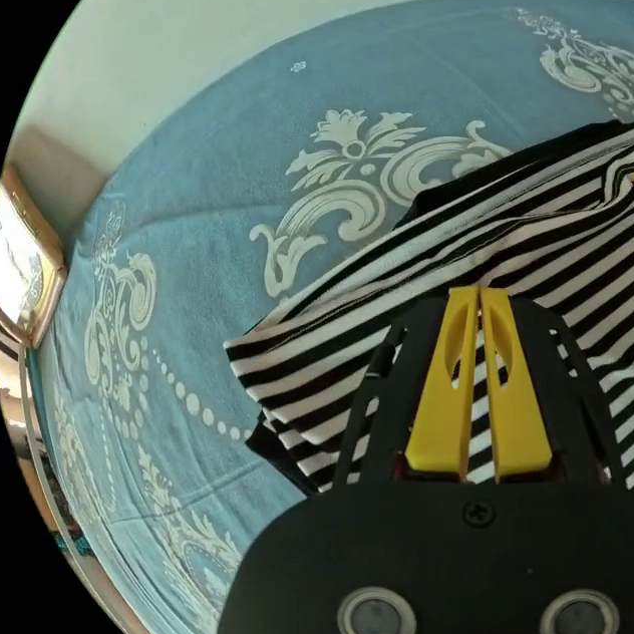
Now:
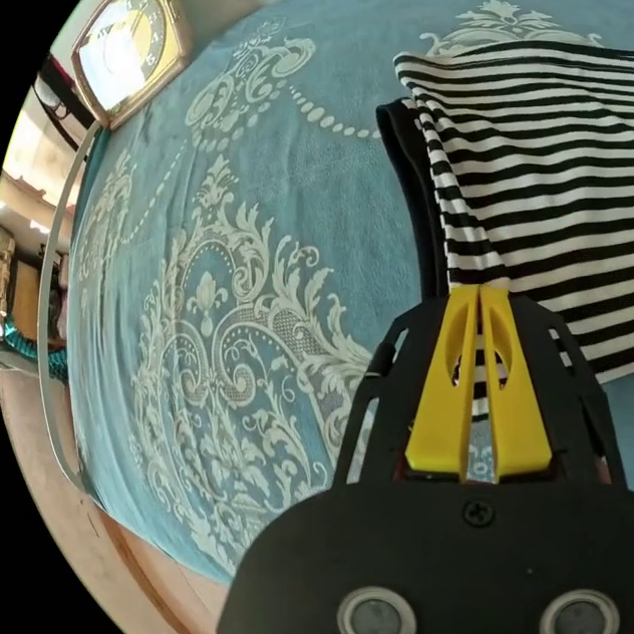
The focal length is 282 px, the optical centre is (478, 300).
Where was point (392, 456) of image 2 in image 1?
on the gripper
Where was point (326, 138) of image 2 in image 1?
[221, 443]
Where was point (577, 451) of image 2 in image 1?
on the gripper
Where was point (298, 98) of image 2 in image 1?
[168, 373]
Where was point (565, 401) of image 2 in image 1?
on the gripper
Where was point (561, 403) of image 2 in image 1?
on the gripper
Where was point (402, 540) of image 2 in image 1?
on the gripper
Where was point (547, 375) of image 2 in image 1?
on the gripper
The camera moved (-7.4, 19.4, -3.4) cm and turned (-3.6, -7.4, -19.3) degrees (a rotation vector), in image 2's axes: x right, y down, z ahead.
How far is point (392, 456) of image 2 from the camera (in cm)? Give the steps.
In image 1: it moves with the camera, so can't triangulate
Depth ≈ 6.1 cm
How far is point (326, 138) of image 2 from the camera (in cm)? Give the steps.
In image 1: (221, 443)
Lens distortion: too large to triangulate
Depth ≈ 22.8 cm
